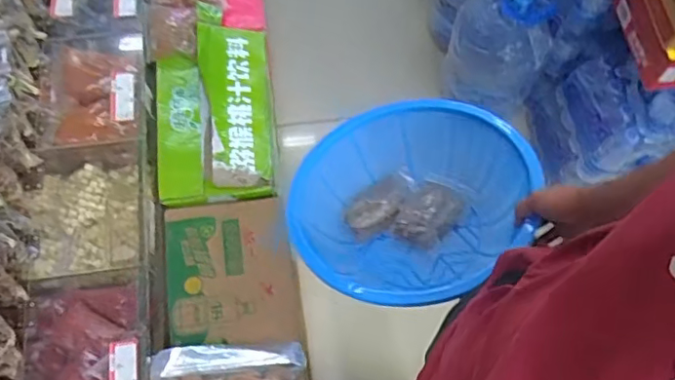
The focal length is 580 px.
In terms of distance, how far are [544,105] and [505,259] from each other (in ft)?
3.371

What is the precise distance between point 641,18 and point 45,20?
1.014 meters

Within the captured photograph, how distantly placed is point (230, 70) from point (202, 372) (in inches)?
19.06

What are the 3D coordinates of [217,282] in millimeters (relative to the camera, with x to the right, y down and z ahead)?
(-179, 137, 864)

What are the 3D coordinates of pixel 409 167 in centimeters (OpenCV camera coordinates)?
(11.4, -3.7, 92.8)

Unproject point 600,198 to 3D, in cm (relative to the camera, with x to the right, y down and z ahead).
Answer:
(28.2, 0.9, 62.4)

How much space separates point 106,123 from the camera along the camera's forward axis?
908 mm

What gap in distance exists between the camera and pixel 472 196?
88.9 cm

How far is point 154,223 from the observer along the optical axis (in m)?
0.880

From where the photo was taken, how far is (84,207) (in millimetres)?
879

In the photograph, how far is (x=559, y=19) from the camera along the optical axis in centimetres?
132.8

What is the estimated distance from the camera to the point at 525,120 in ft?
5.062

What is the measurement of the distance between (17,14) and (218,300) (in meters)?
0.516

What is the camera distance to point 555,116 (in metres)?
1.492

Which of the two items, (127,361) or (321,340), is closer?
(127,361)

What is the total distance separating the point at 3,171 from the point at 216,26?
40.5 centimetres

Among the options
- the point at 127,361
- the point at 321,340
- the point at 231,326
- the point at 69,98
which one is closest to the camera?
the point at 127,361

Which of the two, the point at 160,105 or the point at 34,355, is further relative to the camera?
the point at 160,105

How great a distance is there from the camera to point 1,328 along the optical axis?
0.724m

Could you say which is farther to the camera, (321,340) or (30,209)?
(321,340)

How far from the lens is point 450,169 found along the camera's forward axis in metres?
0.908

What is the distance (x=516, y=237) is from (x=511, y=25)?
66.6 cm

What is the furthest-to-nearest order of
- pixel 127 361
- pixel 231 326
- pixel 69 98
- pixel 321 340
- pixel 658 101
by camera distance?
pixel 321 340, pixel 658 101, pixel 69 98, pixel 231 326, pixel 127 361
